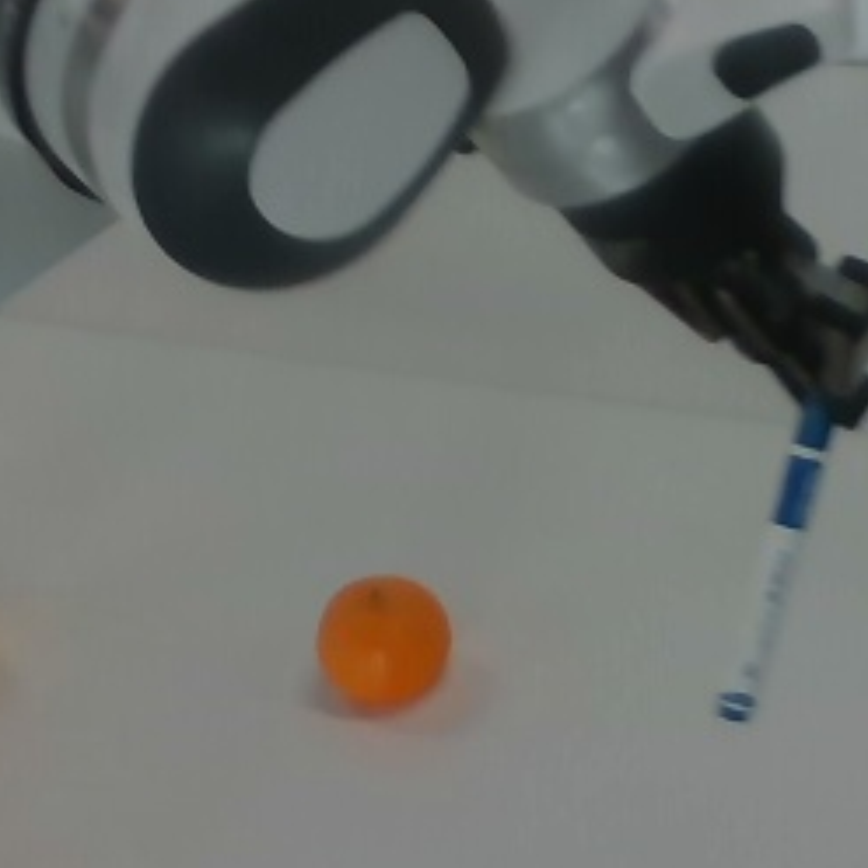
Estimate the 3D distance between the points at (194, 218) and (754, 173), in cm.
20.2
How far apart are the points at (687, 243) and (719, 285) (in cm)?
4.3
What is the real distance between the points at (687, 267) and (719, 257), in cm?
1.1
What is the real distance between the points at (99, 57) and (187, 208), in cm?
4.9
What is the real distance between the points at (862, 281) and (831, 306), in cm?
1.4
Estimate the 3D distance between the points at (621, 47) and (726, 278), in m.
0.126
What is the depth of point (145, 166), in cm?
56.7
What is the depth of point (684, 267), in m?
0.704
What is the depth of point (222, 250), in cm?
58.4
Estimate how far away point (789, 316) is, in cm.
75.1
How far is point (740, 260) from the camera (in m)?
0.720
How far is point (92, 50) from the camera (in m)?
0.580
